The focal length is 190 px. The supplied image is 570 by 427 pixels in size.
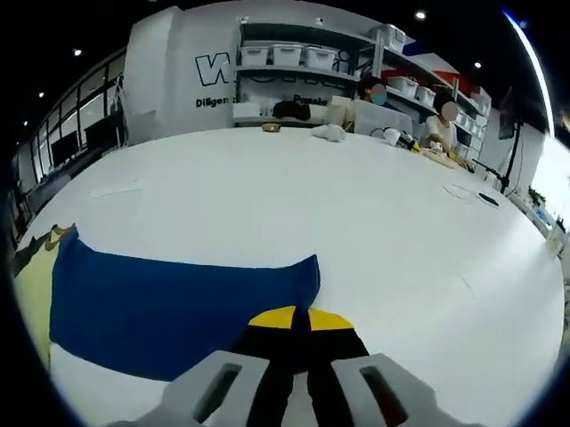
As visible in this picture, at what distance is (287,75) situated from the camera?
1.812 metres

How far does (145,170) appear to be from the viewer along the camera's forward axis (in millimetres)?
344

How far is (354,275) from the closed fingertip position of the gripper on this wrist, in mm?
53

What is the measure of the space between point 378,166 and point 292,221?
0.334 m

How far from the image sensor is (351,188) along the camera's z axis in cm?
30.5

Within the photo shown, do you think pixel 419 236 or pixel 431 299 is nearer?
pixel 431 299

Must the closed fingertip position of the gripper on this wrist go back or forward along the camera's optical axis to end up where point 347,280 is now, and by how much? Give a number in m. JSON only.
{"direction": "forward", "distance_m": 0.027}

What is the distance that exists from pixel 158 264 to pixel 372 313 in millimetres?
193

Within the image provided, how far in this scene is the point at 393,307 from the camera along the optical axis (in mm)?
132

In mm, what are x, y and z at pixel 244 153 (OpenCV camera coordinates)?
(-127, -172, 428)

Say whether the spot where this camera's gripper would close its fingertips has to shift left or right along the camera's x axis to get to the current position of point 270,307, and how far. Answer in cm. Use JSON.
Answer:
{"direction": "left", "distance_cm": 2.9}

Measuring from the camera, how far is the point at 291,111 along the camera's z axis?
1.634 meters

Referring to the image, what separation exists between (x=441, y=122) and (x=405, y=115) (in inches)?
23.43

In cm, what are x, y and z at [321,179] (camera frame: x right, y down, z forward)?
(4.6, -7.8, 32.4)

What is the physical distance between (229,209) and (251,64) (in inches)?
73.67

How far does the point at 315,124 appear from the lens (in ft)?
5.955

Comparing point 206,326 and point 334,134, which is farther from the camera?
point 334,134

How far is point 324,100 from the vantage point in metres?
2.100

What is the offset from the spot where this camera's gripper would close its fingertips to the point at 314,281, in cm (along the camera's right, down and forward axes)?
(0.2, -1.3, 0.5)

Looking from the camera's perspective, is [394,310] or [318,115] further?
[318,115]

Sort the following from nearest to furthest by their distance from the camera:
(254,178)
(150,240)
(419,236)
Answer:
(150,240), (419,236), (254,178)

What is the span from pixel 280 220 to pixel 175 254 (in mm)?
123

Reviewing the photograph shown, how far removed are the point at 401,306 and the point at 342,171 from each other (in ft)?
0.975

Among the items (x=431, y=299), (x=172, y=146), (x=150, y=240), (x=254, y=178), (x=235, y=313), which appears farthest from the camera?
(x=172, y=146)

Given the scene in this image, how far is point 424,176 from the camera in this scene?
17.36 inches

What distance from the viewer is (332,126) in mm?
607

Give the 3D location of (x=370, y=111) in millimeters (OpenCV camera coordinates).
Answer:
(416, -631, 867)
